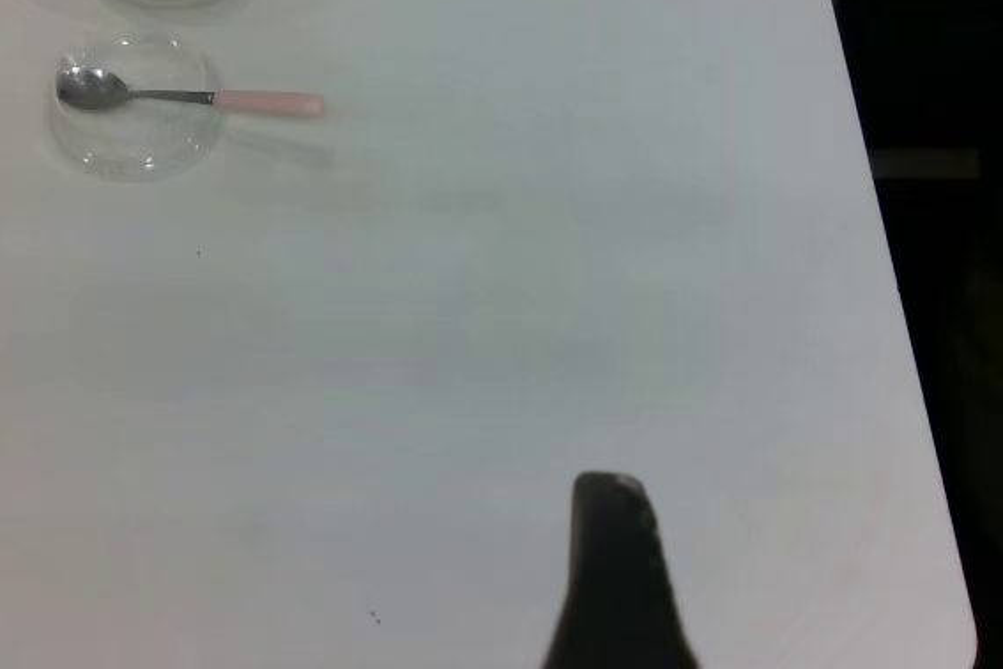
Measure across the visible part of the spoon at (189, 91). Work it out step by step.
Actual span ≈ 13.3 cm
Edge pixels: (57, 87), (320, 96)
Span in pixels = √((320 - 57)² + (96 - 87)²) = 263 px
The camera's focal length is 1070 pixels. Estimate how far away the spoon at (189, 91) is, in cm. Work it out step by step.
Distance = focal length × actual span / span in pixels = 1070 × 13.3 / 263 = 54.1 cm
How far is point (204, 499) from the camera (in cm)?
45.6
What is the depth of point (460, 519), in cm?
45.9
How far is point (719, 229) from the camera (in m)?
0.535
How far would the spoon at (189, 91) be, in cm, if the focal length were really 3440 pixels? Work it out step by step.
Distance = focal length × actual span / span in pixels = 3440 × 13.3 / 263 = 174.0 cm
